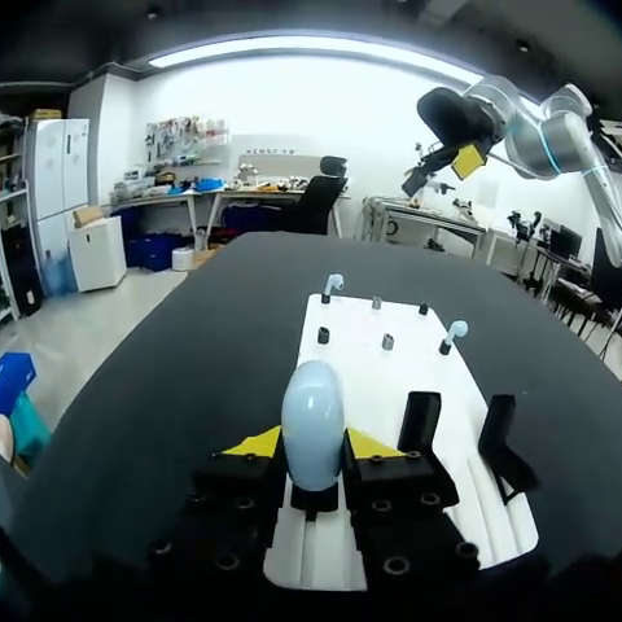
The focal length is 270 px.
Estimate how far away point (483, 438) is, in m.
0.15
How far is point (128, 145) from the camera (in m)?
2.32
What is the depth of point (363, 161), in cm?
252.7
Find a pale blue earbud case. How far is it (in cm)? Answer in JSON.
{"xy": [312, 412], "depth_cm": 9.4}
